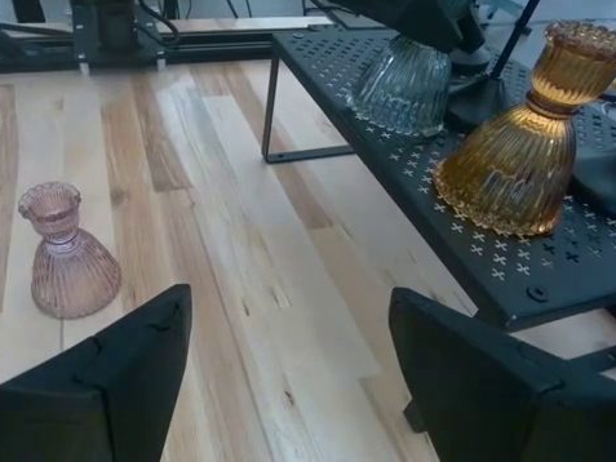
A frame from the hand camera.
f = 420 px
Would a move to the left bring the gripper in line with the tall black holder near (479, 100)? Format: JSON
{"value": false}
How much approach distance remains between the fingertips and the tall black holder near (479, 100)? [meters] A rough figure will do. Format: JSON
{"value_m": 0.21}
